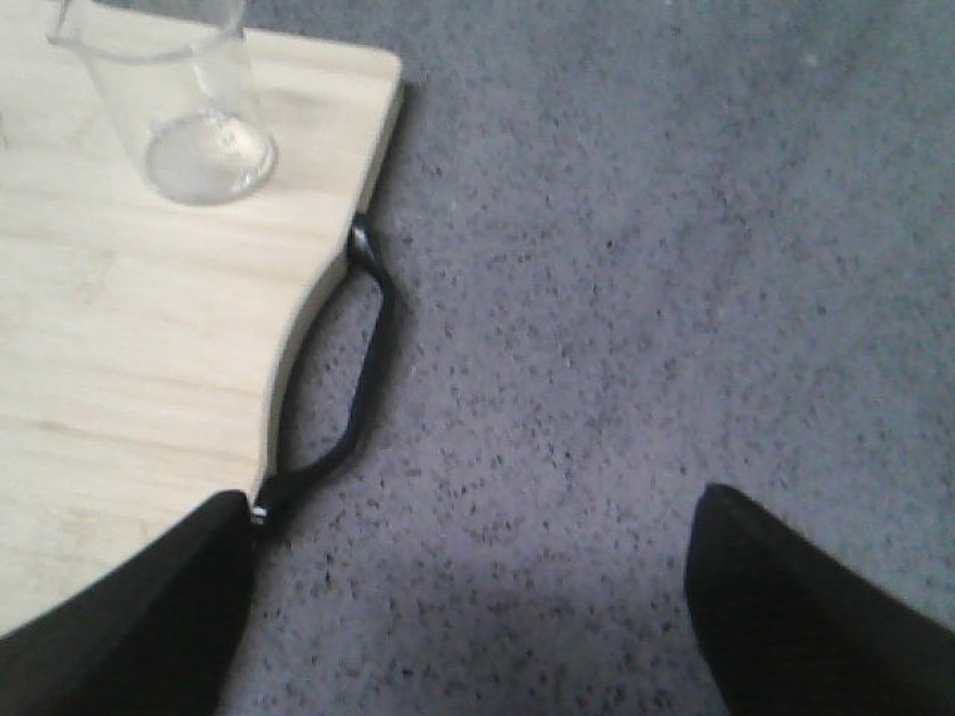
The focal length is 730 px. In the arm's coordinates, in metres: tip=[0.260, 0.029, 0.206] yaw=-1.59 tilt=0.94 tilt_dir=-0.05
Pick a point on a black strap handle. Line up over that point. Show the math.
Black strap handle: pixel (284, 488)
Spot straight below the gripper: (478, 648)
Offset right in the picture ≈ -0.051 m
Offset up in the picture ≈ 0.039 m
Picture right, in the arm's axes = (cos(yaw), sin(yaw)) = (cos(-1.59), sin(-1.59)) = (-0.019, -1.000)
Picture up, in the arm's axes = (-sin(yaw), cos(yaw)) = (1.000, -0.019)
Move = offset right · picture right + offset up · picture up = -0.051 · (-0.019, -1.000) + 0.039 · (1.000, -0.019) = (0.040, 0.050) m
New position = tip + move = (0.260, 0.029) + (0.040, 0.050) = (0.300, 0.079) m
Distance to move = √(0.040² + 0.050²) = 0.064 m
Already lined up (within 0.02 m)? 0.064 ≥ 0.02, so no
